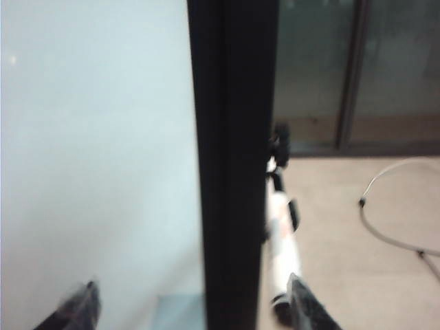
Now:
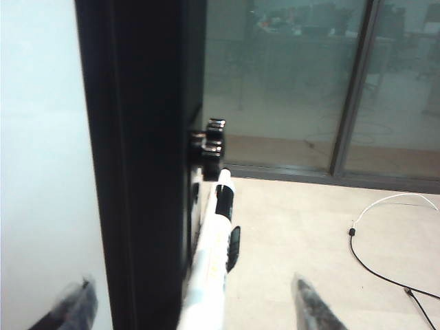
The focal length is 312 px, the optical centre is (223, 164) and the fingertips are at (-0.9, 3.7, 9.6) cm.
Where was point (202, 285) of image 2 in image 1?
[280, 242]
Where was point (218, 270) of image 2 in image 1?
[288, 231]
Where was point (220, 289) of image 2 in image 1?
[292, 243]
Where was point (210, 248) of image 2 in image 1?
[280, 216]
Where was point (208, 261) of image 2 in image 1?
[281, 226]
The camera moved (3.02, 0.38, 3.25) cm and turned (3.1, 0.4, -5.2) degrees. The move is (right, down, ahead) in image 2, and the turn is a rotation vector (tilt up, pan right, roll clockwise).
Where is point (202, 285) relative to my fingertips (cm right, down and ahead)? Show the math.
In image 1: (280, 242)
Lens distortion: small
Corrected for the turn = (280, 242) rotated by (-3.1, -0.4, 5.2) degrees = (270, 265)
Parallax in x = 270 - 202 = 68 px
Pixels from centre = 270 - 223 = 47 px
Depth = (focal length * move right - pixels from centre * move ahead) / parallax = (312 * 3.02 - 47 * 3.25) / 68 = (942.24 - 152.75) / 68 = 789.49 / 68 = 11.6 cm
Right of the camera = (x - centre x) * depth / focal length = (202 - 223) * 11.6 / 312 = -0.8 cm
Down from the camera = (y - centre y) * depth / focal length = (285 - 164) * 11.6 / 312 = 4.5 cm
From the fingertips = (right, down, depth) - fingertips = (-0.8, 4.5, 11.6) - (-0.9, 3.7, 9.6) = (0.1, 0.8, 2.0) cm
If I closed now, would that point be between the fingertips? maybe
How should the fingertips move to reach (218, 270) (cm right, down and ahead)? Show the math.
In image 1: (288, 231)
Lens distortion: small
Corrected for the turn = (288, 231) rotated by (-3.1, -0.4, 5.2) degrees = (279, 254)
Parallax in x = 279 - 218 = 61 px
Pixels from centre = 279 - 223 = 56 px
Depth = (focal length * move right - pixels from centre * move ahead) / parallax = (312 * 3.02 - 56 * 3.25) / 61 = (942.24 - 182) / 61 = 760.24 / 61 = 12.5 cm
Right of the camera = (x - centre x) * depth / focal length = (218 - 223) * 12.5 / 312 = -0.2 cm
Down from the camera = (y - centre y) * depth / focal length = (270 - 164) * 12.5 / 312 = 4.2 cm
From the fingertips = (right, down, depth) - fingertips = (-0.2, 4.2, 12.5) - (-0.9, 3.7, 9.6) = (0.7, 0.5, 2.9) cm
If I closed now, would that point be between the fingertips? no
